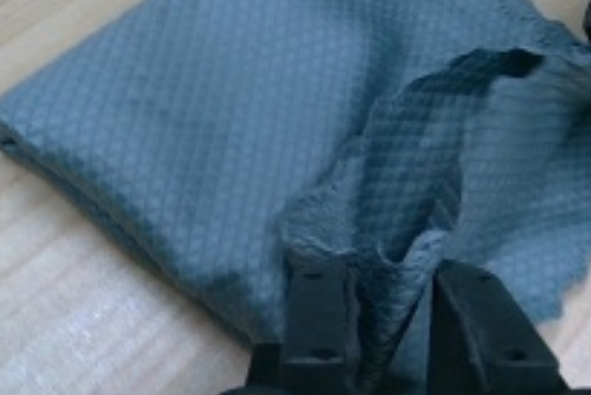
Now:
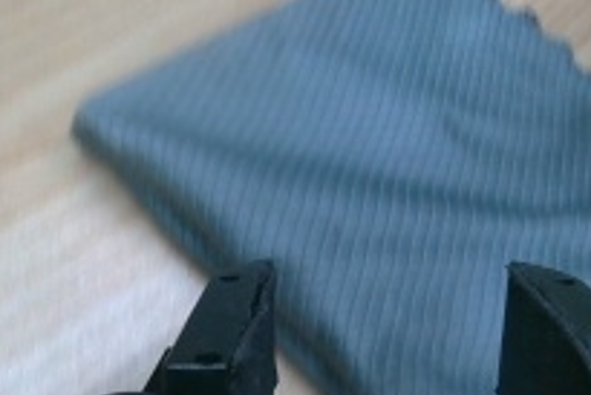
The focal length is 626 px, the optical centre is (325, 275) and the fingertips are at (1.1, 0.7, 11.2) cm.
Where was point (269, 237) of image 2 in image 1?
[212, 246]
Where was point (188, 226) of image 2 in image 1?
[129, 235]
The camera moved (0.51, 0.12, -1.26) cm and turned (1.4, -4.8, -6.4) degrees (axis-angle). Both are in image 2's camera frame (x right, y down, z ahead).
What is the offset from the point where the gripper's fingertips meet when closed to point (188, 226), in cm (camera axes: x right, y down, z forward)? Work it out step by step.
Same point in image 1: (129, 235)
Lens distortion: small
Without the rotation = (129, 235) rotated by (-1.4, 4.8, 6.4) degrees = (190, 233)
Parallax in y = 233 - 226 = 7 px, too small to triangulate
Depth by eye ~ 14.1 cm
Right of the camera = (x - centre x) * depth / focal length = (188 - 325) * 14.1 / 626 = -3.1 cm
Down from the camera = (y - centre y) * depth / focal length = (226 - 275) * 14.1 / 626 = -1.1 cm
From the fingertips = (right, down, depth) - fingertips = (-3.1, -1.1, 14.1) - (1.1, 0.7, 11.2) = (-4.2, -1.8, 2.9) cm
Is that point where the fingertips would close? no
